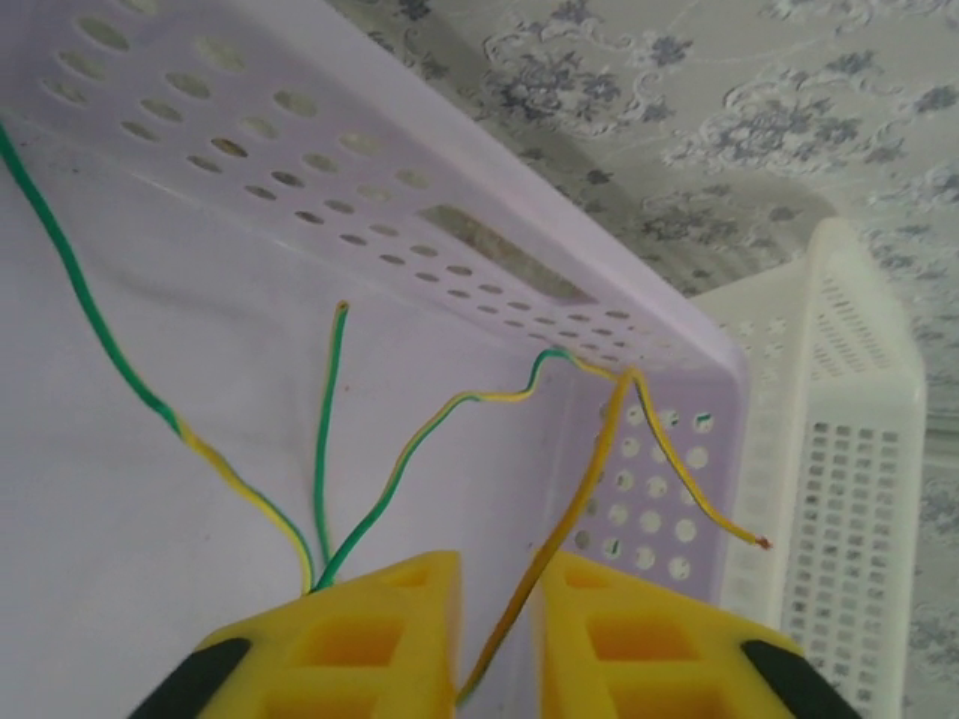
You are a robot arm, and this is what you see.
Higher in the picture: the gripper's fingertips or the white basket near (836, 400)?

the white basket near (836, 400)

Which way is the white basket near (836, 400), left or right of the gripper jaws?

right

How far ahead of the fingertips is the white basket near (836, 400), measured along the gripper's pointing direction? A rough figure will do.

29 cm

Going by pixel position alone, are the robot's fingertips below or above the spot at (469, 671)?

above

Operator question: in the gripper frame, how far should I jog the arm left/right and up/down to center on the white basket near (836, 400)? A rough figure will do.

24 cm to the right; 13 cm down

